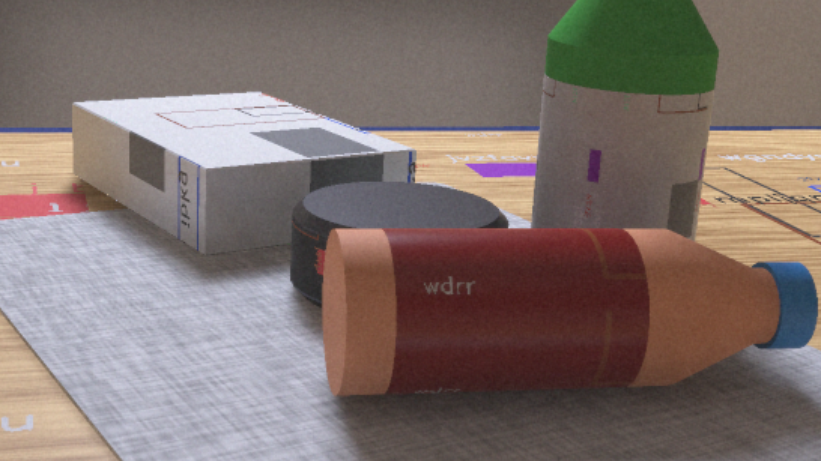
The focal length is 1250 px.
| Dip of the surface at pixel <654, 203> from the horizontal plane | 90° |
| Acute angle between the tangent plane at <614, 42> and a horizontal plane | 55° |
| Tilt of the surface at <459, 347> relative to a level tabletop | 85° |
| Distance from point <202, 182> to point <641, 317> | 8.4 inches |
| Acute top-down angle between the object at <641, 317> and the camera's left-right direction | 11° |
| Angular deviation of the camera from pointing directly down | 74° |
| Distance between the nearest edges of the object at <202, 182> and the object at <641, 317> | 4.7 inches |
